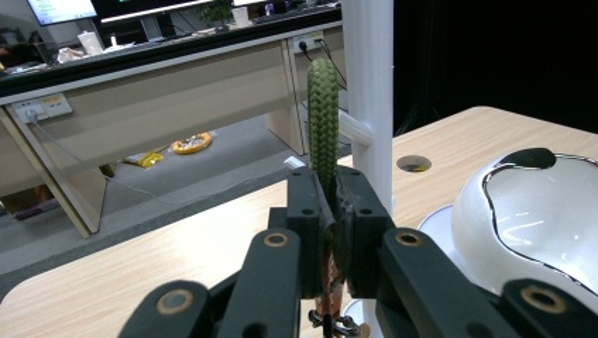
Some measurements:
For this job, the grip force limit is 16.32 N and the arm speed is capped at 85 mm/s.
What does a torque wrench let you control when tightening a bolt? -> How much turning force is applied
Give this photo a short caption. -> Robot gripper holding a green braided item over a table
In terms of distance to the camera, which is greater: the spot at pixel (x=192, y=234) or the post located at (x=356, y=130)? -> spot at pixel (x=192, y=234)
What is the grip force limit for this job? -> The grip force limit is 16.32 N.
How far back from the lens is the spot at pixel (x=377, y=49) in centimeters? Number only. -> 12.2
Please tell me the depth of the spot at pixel (x=481, y=207) as seen from the camera. Report lengths in centimeters. Number only. -> 21.7
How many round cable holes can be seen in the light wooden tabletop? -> There is one round hole visible in the tabletop.
is the spot at pixel (x=68, y=168) behind the spot at pixel (x=107, y=41) depth-wise
Reply YES or NO. -> NO
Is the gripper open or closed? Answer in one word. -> Closed
